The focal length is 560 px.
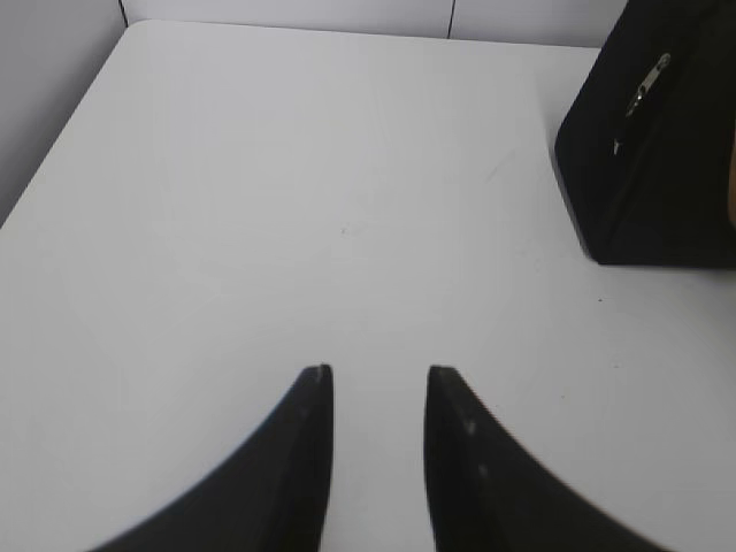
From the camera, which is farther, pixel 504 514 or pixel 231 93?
pixel 231 93

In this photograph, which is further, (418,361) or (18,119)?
(18,119)

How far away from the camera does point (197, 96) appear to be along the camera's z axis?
0.568m

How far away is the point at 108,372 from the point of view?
0.357m

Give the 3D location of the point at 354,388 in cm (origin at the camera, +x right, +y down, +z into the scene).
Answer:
(-1.1, 8.2, 36.0)

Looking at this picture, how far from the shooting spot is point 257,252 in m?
0.431

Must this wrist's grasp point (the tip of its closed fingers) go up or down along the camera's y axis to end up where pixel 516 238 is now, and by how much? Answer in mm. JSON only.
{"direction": "up", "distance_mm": 50}

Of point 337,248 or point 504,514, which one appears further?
point 337,248

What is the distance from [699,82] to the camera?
0.335 meters

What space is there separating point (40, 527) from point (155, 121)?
1.181ft

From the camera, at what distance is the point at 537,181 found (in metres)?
0.511

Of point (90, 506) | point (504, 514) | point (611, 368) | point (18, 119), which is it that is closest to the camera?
point (504, 514)

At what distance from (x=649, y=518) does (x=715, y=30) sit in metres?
0.275

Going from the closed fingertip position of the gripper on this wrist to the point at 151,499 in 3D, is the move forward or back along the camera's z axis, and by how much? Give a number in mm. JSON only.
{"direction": "forward", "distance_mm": 189}

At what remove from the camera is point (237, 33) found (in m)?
0.659

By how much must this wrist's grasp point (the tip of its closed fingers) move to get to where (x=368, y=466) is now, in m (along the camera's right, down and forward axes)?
(-0.004, 0.087, 0.207)

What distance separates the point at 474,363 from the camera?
377 millimetres

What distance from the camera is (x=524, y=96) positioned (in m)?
0.611

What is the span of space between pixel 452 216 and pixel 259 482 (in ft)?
1.345

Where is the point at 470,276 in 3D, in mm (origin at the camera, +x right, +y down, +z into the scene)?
(75, 13, 429)

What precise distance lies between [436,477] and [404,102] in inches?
20.59

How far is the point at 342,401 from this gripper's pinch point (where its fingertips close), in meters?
0.240

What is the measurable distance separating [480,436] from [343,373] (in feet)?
0.931

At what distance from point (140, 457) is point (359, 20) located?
548 millimetres

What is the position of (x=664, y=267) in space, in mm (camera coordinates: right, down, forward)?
(230, 6, 448)

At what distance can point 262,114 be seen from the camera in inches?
21.80

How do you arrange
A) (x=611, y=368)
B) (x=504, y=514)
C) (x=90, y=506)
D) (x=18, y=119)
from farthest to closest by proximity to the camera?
(x=18, y=119), (x=611, y=368), (x=90, y=506), (x=504, y=514)
